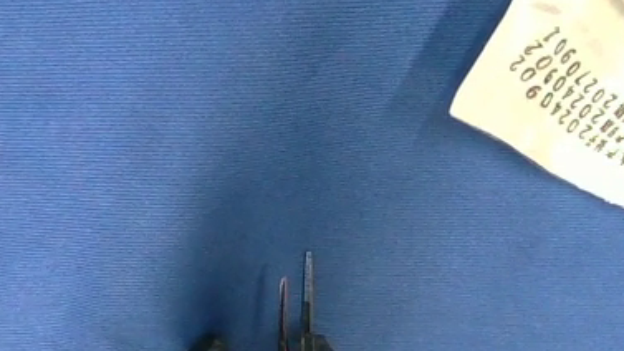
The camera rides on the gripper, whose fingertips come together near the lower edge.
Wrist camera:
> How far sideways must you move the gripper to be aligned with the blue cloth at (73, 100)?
left: 3.6 cm
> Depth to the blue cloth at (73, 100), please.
12.9 cm
